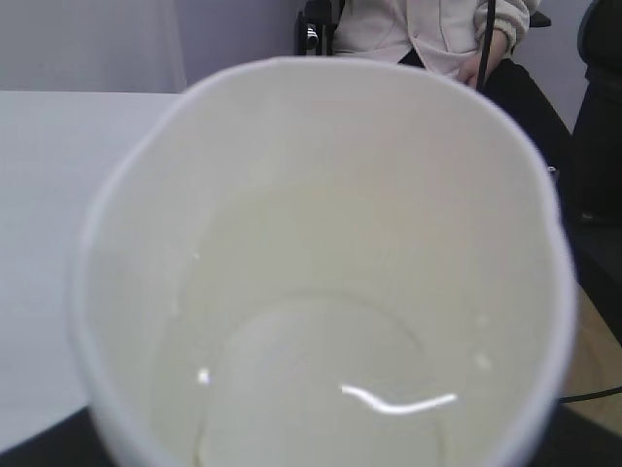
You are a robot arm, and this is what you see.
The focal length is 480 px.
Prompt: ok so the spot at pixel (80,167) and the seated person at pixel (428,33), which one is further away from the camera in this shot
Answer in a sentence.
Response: Checking the spot at pixel (80,167) against the seated person at pixel (428,33), the farther from the camera turns out to be the seated person at pixel (428,33).

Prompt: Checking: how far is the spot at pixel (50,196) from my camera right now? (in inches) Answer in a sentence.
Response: The camera is separated from the spot at pixel (50,196) by 17.7 in.

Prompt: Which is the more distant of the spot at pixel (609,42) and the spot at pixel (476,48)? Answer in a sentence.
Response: Between the spot at pixel (609,42) and the spot at pixel (476,48), the more distant from the lens is the spot at pixel (476,48).

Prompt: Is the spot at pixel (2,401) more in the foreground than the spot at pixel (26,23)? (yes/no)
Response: yes

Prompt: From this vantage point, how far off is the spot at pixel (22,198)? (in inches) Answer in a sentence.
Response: Relative to the camera, the spot at pixel (22,198) sits at a depth of 17.6 in.

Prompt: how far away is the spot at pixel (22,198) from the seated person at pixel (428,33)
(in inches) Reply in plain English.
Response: Straight-line distance, the seated person at pixel (428,33) to the spot at pixel (22,198): 37.5 in.

